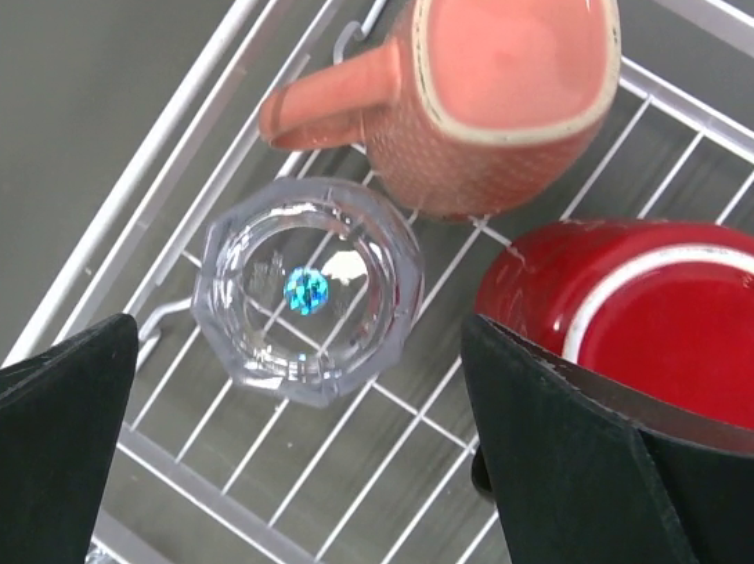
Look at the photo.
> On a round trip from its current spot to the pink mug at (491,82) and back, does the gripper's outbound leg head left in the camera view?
No.
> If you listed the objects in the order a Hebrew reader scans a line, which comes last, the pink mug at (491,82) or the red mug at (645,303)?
The pink mug.
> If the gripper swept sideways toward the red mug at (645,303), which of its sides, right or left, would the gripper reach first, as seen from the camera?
Left.
